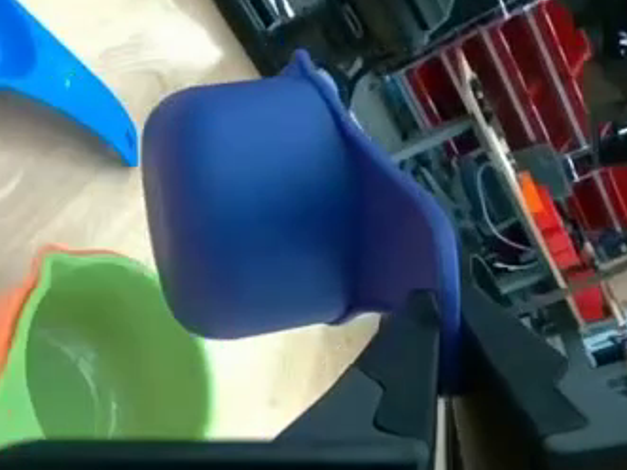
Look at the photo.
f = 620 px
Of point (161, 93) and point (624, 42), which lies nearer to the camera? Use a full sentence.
Comparing point (161, 93) and point (624, 42), the smaller distance from the camera belongs to point (624, 42).
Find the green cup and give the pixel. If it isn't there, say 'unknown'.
(103, 361)
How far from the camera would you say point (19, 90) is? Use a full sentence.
Point (19, 90) lies at roughly 0.252 metres from the camera.
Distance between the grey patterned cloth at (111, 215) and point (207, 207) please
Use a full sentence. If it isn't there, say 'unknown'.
unknown
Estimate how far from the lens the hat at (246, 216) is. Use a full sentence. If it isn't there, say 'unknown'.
unknown
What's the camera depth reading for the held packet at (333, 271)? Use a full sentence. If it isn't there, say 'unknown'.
unknown
